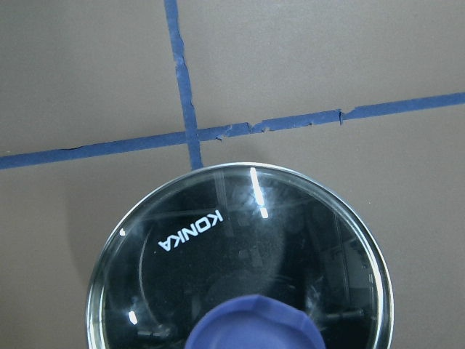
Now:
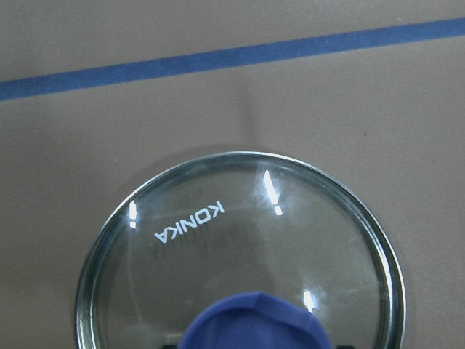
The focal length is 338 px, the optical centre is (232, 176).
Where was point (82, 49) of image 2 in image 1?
out of view
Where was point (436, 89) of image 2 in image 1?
[30, 201]
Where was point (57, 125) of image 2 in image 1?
out of view
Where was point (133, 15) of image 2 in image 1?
out of view
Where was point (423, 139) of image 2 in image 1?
[22, 235]
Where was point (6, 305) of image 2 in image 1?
out of view
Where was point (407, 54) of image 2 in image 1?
[9, 178]
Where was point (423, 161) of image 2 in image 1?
[22, 250]
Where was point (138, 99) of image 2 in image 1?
out of view
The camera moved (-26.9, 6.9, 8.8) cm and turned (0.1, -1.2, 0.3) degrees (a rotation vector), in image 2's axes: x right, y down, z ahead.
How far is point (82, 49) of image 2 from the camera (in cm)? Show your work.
In image 1: out of view, so can't triangulate
Depth by eye ≈ 17.8 cm
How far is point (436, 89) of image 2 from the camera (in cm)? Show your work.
In image 1: (30, 201)
Lens distortion: small
Without the rotation = (30, 201) rotated by (-0.1, 1.2, -0.3) degrees = (40, 202)
Disparity in x = 40 − 436 = -396 px
Pixels from centre = 40 − 232 = -192 px
Depth = (focal length × move right − pixels from centre × move ahead) ÷ disparity = (338 × (-26.9) − (-192) × 8.8) ÷ (-396) = (-9092.2 − (-1689.6)) ÷ (-396) = -7402.6 ÷ (-396) = 18.7 cm
